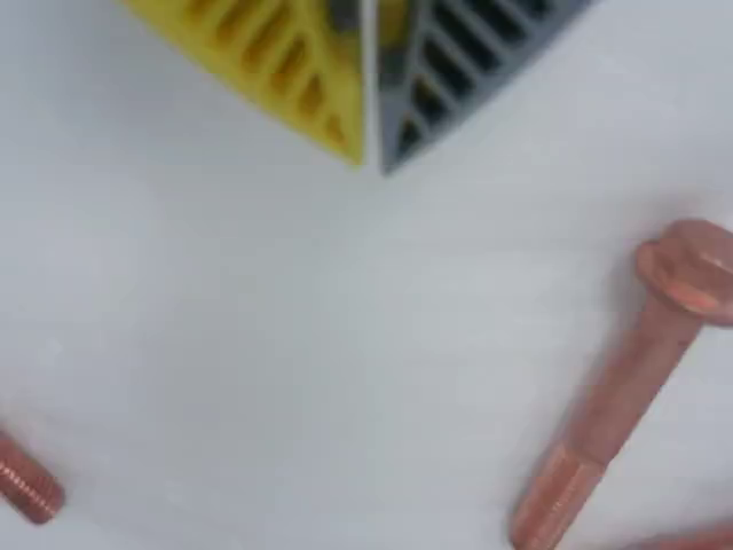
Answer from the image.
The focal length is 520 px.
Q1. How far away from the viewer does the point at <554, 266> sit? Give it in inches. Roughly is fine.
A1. about 6 in

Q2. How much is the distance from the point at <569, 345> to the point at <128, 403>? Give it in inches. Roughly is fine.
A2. about 6 in

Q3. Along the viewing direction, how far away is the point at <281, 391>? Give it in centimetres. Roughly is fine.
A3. about 17 cm

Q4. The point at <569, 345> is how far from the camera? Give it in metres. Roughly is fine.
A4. about 0.16 m

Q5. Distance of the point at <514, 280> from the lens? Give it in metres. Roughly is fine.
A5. about 0.15 m

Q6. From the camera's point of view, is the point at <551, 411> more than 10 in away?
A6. no

